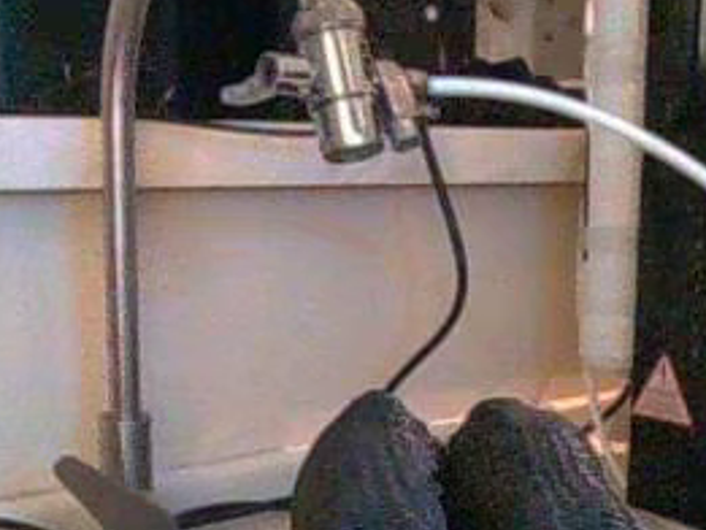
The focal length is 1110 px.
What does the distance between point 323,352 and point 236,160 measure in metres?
0.146

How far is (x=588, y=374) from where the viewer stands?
70.6 cm

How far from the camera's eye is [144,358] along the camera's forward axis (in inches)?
24.01

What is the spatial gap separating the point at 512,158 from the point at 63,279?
0.320 meters

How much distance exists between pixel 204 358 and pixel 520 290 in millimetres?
254

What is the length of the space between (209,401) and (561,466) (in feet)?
1.861

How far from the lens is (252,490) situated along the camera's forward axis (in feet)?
2.112

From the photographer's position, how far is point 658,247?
643 millimetres

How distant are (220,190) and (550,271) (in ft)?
0.914

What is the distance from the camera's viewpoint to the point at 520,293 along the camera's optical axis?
778mm

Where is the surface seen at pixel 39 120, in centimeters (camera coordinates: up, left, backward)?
(6.9, 15.2, -53.6)

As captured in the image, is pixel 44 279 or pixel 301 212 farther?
pixel 301 212

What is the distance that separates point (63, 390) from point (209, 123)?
0.163 meters

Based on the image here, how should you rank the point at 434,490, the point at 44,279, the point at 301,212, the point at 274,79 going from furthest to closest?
the point at 301,212 > the point at 44,279 > the point at 274,79 > the point at 434,490

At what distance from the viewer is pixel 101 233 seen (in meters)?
0.584

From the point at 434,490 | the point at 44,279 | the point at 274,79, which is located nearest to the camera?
the point at 434,490

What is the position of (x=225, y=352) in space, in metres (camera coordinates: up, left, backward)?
(-0.053, 0.074, -0.640)

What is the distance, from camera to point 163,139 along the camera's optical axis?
1.874 ft

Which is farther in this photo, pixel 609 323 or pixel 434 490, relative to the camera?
pixel 609 323

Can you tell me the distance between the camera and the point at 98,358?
0.590 metres

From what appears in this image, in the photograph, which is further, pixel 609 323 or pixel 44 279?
pixel 609 323

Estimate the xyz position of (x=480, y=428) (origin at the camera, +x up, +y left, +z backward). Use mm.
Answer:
(-14, -11, -91)

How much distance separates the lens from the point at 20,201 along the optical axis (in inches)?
22.05
